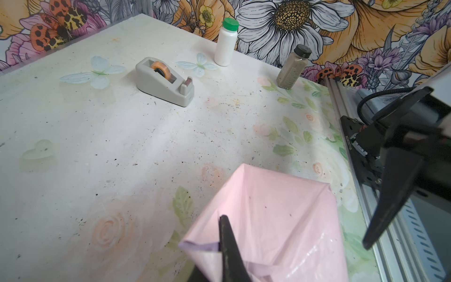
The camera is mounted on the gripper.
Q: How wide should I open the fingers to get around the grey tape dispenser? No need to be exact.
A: Around 6 cm
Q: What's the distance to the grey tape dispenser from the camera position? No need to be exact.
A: Around 32 cm
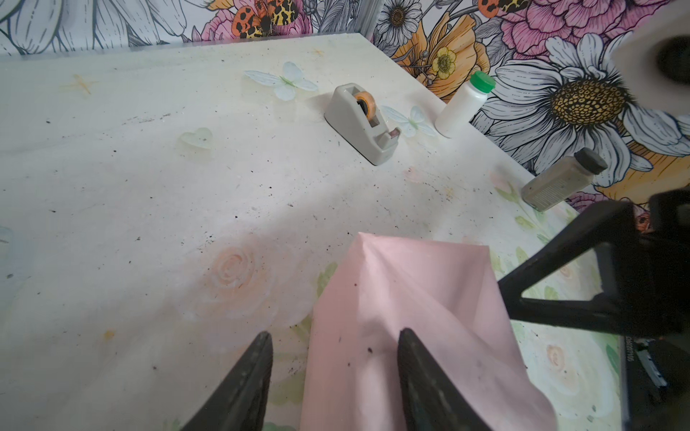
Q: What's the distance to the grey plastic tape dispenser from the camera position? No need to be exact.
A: Around 34 cm
